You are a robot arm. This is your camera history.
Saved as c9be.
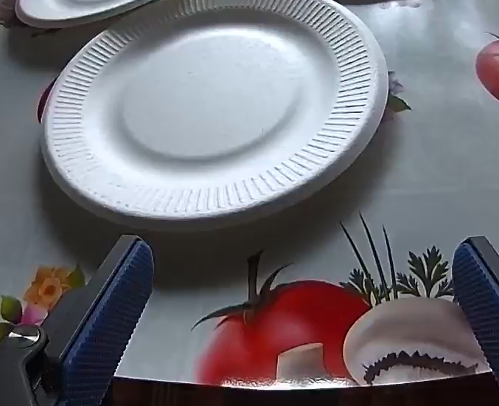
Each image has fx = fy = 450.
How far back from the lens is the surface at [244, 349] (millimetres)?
150 mm
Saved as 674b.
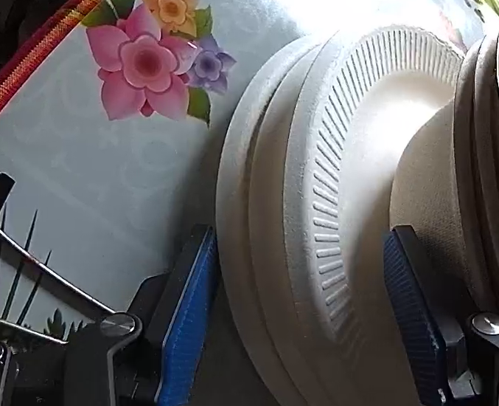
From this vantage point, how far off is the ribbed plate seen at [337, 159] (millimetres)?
124 mm
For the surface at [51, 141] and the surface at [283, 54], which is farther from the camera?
the surface at [283, 54]
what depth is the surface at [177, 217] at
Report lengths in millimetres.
133 mm
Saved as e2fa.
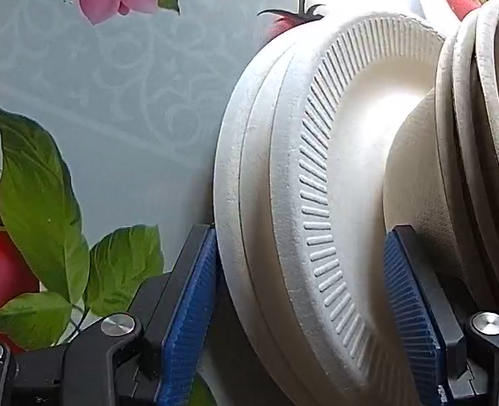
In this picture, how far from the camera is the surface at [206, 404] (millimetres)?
122 mm
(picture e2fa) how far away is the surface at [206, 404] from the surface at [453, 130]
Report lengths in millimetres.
99 mm
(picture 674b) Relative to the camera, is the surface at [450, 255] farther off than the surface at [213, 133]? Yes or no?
no
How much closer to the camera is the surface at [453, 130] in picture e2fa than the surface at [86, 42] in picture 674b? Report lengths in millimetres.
30 mm
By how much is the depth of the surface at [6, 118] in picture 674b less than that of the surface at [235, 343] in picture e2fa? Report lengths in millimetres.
21 mm
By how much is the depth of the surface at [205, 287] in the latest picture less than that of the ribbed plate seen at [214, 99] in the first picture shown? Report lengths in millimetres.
111 mm
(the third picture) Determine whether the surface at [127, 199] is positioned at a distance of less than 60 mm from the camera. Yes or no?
no
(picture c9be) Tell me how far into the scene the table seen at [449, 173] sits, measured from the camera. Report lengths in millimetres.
178 mm
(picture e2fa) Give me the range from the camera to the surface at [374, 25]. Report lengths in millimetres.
141 mm
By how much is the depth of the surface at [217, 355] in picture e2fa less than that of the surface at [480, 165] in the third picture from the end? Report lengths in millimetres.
49 mm
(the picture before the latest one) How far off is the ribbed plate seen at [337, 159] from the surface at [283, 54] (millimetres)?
47 mm
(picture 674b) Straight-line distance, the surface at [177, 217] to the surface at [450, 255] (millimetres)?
77 mm
